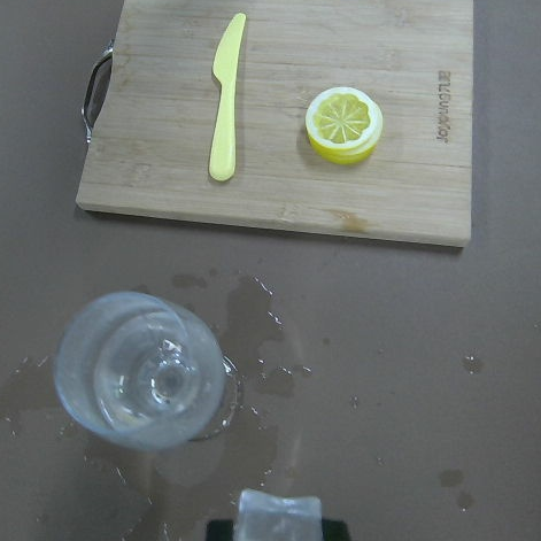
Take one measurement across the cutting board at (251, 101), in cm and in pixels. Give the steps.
Actual size ≈ 32.2 cm
Edges: (108, 88), (471, 122)
Size in the image = √((471 - 108)² + (122 - 88)²) = 365 px
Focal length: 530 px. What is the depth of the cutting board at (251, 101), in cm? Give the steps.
Depth = focal length · actual size / size in the image = 530 · 32.2 / 365 = 46.8 cm
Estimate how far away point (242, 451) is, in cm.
40.2
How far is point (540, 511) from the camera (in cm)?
36.9
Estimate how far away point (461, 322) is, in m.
0.413
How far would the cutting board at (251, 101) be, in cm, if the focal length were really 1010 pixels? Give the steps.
Depth = focal length · actual size / size in the image = 1010 · 32.2 / 365 = 89.1 cm
